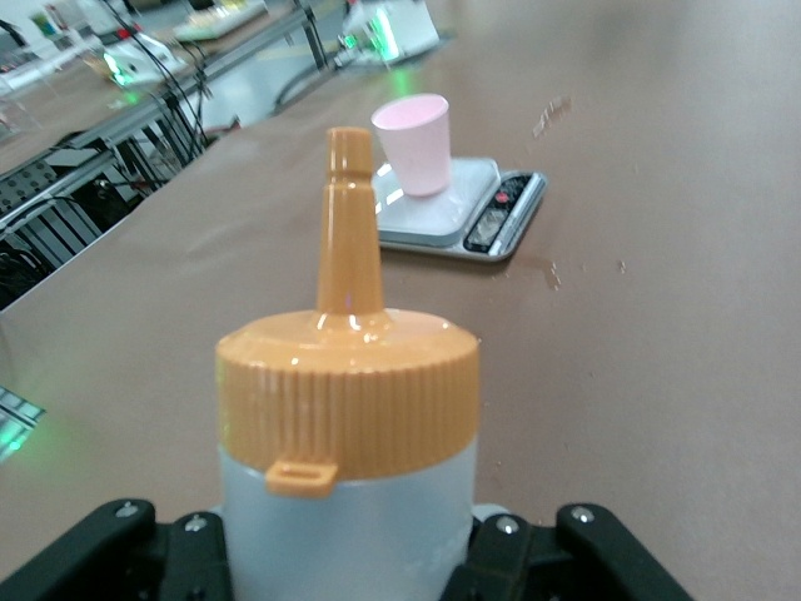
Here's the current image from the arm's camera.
the cup depth from viewpoint:
45.5 centimetres
physical length of the cup:
10.2 centimetres
the cup est. width:
6.8 centimetres
Distance (the scale at [477, 219], the cup at [413, 128]):
10.9 centimetres
